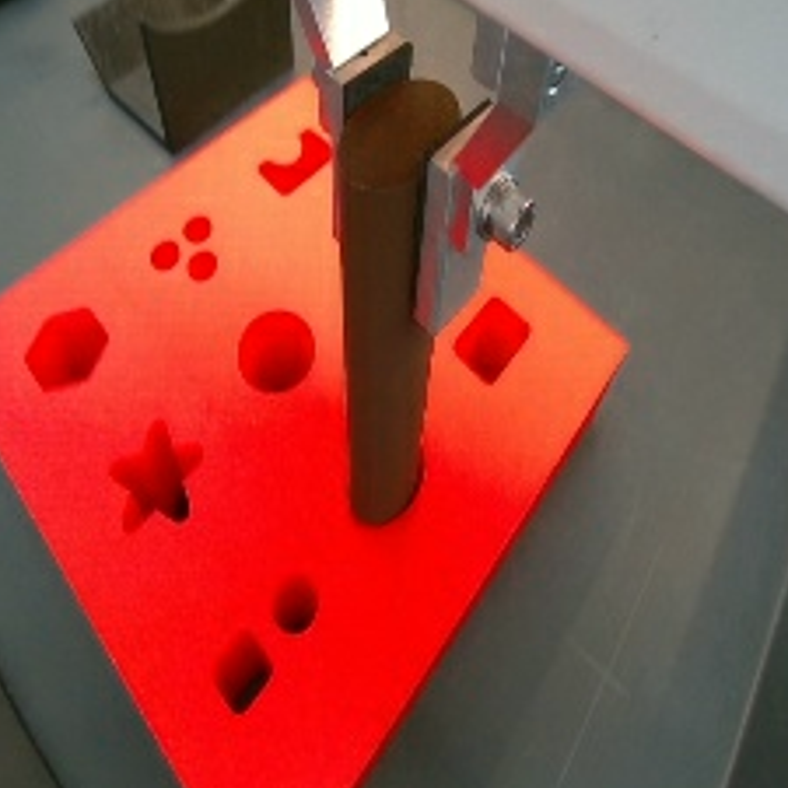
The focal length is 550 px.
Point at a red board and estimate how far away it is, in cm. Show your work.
Position in the image: (162, 397)
Endpoints: (133, 202), (452, 632)
Apparent size = sqrt((452 - 133)^2 + (632 - 202)^2) = 535 px
Physical size ≈ 22.2 cm
Depth = focal length * physical size / apparent size = 550 * 22.2 / 535 = 22.8 cm
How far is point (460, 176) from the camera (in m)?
0.10
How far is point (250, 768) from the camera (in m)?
0.17
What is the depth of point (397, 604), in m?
0.20
